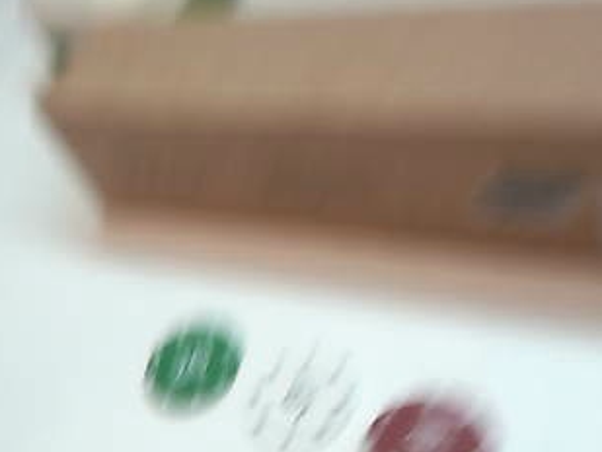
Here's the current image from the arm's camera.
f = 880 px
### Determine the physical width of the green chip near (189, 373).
39 mm

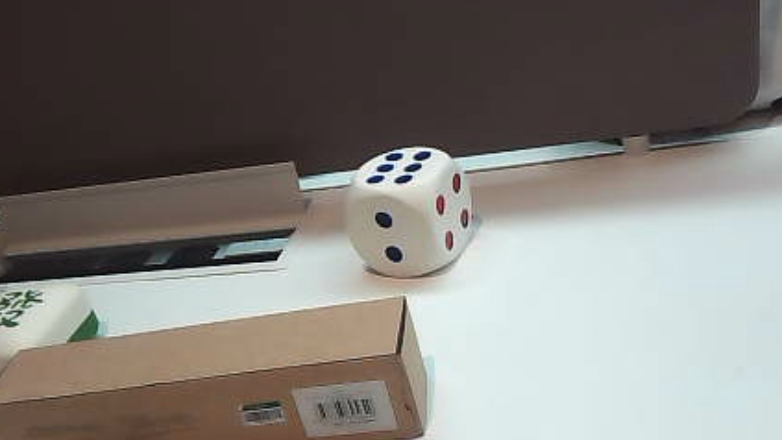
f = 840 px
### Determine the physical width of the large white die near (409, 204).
104 mm

